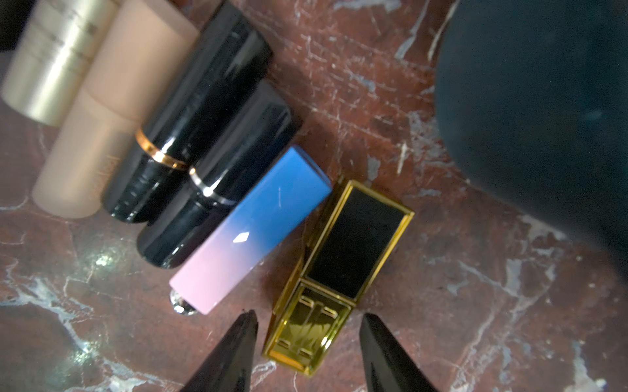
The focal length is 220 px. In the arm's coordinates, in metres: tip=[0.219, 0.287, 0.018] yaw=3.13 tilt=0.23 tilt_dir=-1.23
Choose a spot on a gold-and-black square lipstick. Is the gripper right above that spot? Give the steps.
Gold-and-black square lipstick: pixel (353, 237)
Spot straight below the gripper: (308, 322)
Offset right in the picture ≈ 0.016 m
Offset up in the picture ≈ 0.042 m
Picture right, in the arm's axes = (cos(yaw), sin(yaw)) = (cos(3.13), sin(3.13)) = (-1.000, 0.012)
Picture up, in the arm's axes = (-sin(yaw), cos(yaw)) = (-0.012, -1.000)
Move = offset right × picture right + offset up × picture up = 0.016 × (-1.000, 0.012) + 0.042 × (-0.012, -1.000) = (-0.017, -0.042) m
Goal = tip + move = (0.219, 0.287) + (-0.017, -0.042) = (0.202, 0.245) m
Distance to move = √((-0.017)² + (-0.042)²) = 0.045 m
Lined up (within 0.02 m)? 0.045 ≥ 0.02, so no
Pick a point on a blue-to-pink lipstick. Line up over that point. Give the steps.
Blue-to-pink lipstick: pixel (251, 227)
Spot straight below the gripper: (308, 322)
Offset right in the picture ≈ -0.020 m
Offset up in the picture ≈ 0.044 m
Picture right, in the arm's axes = (cos(yaw), sin(yaw)) = (cos(3.13), sin(3.13)) = (-1.000, 0.012)
Picture up, in the arm's axes = (-sin(yaw), cos(yaw)) = (-0.012, -1.000)
Move = offset right × picture right + offset up × picture up = -0.020 × (-1.000, 0.012) + 0.044 × (-0.012, -1.000) = (0.019, -0.044) m
Goal = tip + move = (0.219, 0.287) + (0.019, -0.044) = (0.238, 0.243) m
Distance to move = √(0.019² + (-0.044)²) = 0.048 m
Lined up before the move (within 0.02 m)? 0.048 ≥ 0.02, so no
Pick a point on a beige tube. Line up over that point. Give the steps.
Beige tube: pixel (112, 112)
Spot straight below the gripper: (308, 322)
Offset right in the picture ≈ -0.064 m
Offset up in the picture ≈ 0.079 m
Picture right, in the arm's axes = (cos(yaw), sin(yaw)) = (cos(3.13), sin(3.13)) = (-1.000, 0.012)
Picture up, in the arm's axes = (-sin(yaw), cos(yaw)) = (-0.012, -1.000)
Move = offset right × picture right + offset up × picture up = -0.064 × (-1.000, 0.012) + 0.079 × (-0.012, -1.000) = (0.063, -0.080) m
Goal = tip + move = (0.219, 0.287) + (0.063, -0.080) = (0.282, 0.207) m
Distance to move = √(0.063² + (-0.080)²) = 0.102 m
Lined up before the move (within 0.02 m)? 0.102 ≥ 0.02, so no
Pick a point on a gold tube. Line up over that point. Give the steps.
Gold tube: pixel (54, 57)
Spot straight below the gripper: (308, 322)
Offset right in the picture ≈ -0.079 m
Offset up in the picture ≈ 0.095 m
Picture right, in the arm's axes = (cos(yaw), sin(yaw)) = (cos(3.13), sin(3.13)) = (-1.000, 0.012)
Picture up, in the arm's axes = (-sin(yaw), cos(yaw)) = (-0.012, -1.000)
Move = offset right × picture right + offset up × picture up = -0.079 × (-1.000, 0.012) + 0.095 × (-0.012, -1.000) = (0.078, -0.096) m
Goal = tip + move = (0.219, 0.287) + (0.078, -0.096) = (0.297, 0.191) m
Distance to move = √(0.078² + (-0.096)²) = 0.124 m
Lined up before the move (within 0.02 m)? 0.124 ≥ 0.02, so no
